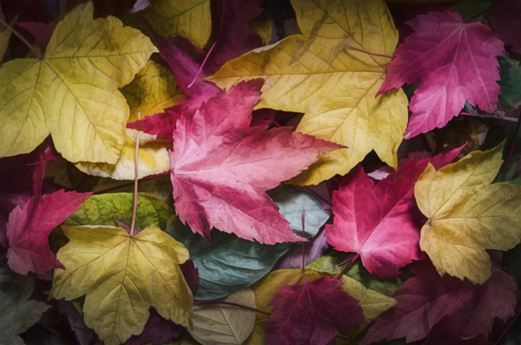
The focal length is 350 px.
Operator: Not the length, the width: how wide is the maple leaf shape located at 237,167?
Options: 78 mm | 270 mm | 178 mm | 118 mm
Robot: 78 mm
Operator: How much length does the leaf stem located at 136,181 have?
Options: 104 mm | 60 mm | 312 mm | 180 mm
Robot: 60 mm
